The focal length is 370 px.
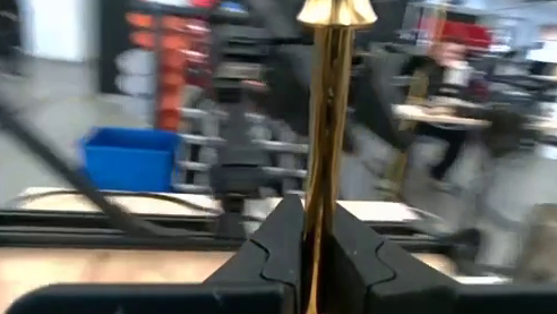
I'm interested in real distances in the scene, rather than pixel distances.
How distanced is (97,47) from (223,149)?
3876 mm

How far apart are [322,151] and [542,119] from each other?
329.2 centimetres

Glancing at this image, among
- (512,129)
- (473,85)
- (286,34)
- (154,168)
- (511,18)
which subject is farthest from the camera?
(511,18)

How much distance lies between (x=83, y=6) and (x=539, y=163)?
208.50 inches

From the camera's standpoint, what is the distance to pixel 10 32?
379.2cm

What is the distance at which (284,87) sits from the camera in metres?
0.250

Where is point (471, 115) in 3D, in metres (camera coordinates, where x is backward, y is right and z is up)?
(-2.366, 1.240, 0.270)

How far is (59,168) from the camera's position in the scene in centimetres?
47.6

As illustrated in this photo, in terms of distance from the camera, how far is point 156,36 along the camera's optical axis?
7.653ft

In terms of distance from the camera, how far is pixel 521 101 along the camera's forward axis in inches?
111.36

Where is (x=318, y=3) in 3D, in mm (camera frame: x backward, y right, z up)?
(-70, 8, 30)

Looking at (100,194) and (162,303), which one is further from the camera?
(100,194)

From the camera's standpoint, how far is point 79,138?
2.904 metres

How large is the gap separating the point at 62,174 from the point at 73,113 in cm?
347.2

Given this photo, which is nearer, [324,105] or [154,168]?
[324,105]

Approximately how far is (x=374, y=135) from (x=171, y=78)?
234.1 cm

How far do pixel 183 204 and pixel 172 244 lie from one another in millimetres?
129

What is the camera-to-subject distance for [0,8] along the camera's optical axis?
365.9 centimetres

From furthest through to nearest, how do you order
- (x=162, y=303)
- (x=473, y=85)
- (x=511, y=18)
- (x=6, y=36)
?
(x=511, y=18) → (x=6, y=36) → (x=473, y=85) → (x=162, y=303)

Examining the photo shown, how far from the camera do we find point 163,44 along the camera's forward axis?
7.703ft

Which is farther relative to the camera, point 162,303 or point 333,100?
point 333,100

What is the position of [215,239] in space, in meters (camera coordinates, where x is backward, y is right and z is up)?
(-0.557, -0.096, -0.125)

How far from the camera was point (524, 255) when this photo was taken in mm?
287
